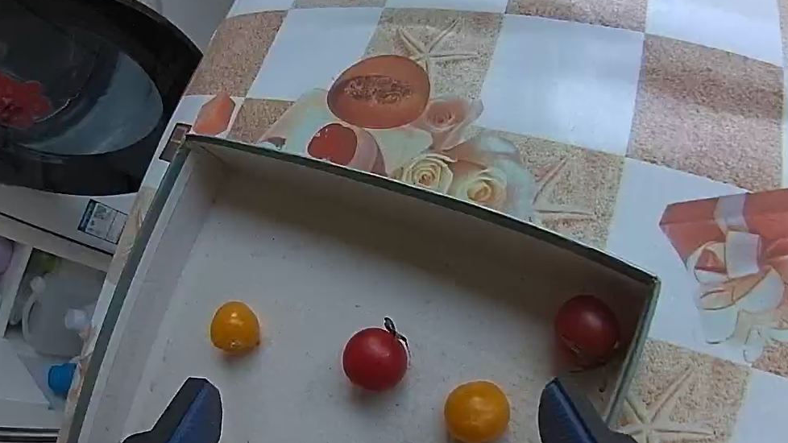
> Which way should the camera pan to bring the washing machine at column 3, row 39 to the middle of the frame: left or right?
left
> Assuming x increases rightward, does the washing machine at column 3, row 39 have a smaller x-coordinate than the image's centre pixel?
yes
